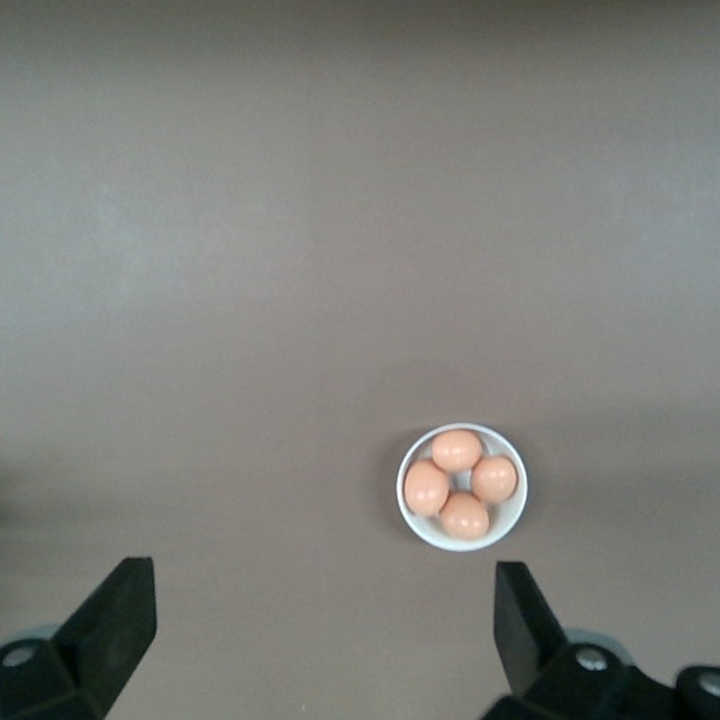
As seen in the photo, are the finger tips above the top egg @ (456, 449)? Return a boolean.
False

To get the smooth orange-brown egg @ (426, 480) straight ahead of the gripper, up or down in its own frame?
down

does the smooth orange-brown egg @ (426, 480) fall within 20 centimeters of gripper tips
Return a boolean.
False

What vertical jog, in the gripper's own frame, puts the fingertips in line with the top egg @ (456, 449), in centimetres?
6.0 down

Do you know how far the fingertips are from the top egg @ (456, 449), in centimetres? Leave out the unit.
37.0

